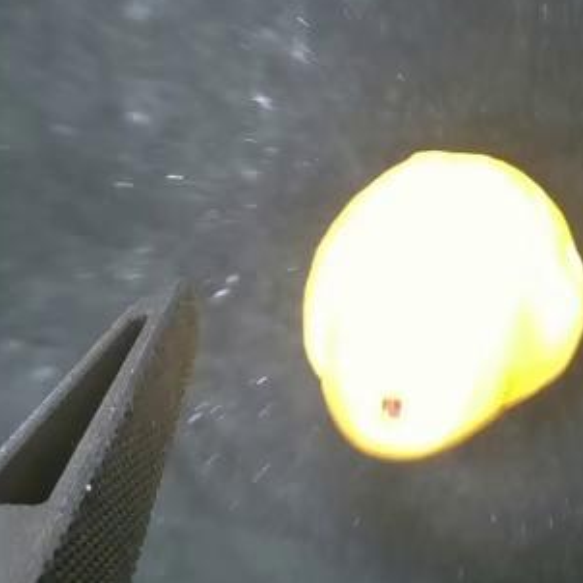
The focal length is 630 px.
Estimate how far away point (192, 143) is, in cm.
18.5
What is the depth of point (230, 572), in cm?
21.9
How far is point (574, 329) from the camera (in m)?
0.15
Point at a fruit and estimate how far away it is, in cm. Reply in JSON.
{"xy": [443, 307], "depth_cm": 12.5}
